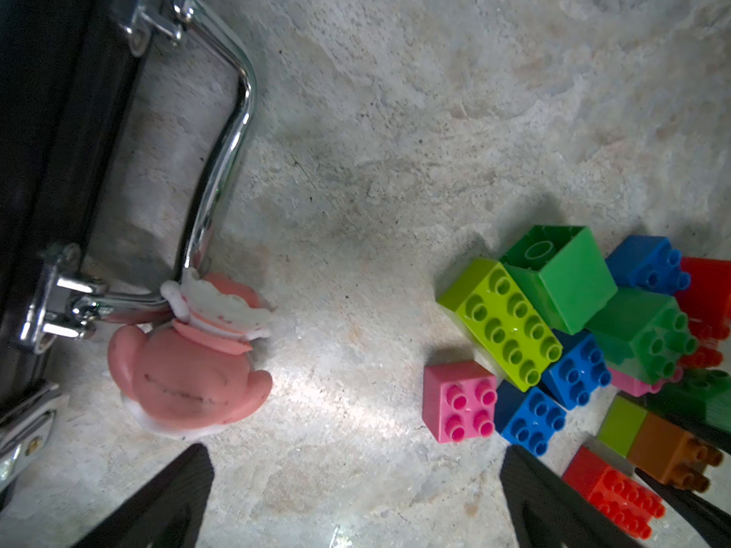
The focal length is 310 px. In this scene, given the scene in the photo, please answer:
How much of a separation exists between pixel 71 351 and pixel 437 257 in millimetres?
168

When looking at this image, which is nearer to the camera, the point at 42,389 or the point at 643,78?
the point at 42,389

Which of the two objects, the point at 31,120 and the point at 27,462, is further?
the point at 27,462

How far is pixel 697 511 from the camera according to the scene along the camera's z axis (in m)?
0.173

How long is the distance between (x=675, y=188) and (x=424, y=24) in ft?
0.592

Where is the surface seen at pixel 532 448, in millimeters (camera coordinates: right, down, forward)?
(90, 89, 168)

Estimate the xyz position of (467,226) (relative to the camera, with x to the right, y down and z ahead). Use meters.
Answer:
(0.052, -0.022, 0.161)

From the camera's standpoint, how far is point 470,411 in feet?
0.512

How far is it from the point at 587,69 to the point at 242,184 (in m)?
0.183

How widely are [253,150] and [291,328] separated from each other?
3.00 inches

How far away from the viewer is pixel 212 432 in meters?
0.123

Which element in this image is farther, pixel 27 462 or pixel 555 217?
pixel 555 217

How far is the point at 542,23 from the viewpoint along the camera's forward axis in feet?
0.507

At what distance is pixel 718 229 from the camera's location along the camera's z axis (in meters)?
0.211

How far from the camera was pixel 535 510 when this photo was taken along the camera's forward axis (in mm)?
79

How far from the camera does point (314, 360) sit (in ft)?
0.495

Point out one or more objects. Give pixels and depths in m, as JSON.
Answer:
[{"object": "pink figurine", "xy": [189, 375], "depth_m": 0.103}]

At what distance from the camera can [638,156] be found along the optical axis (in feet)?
0.601
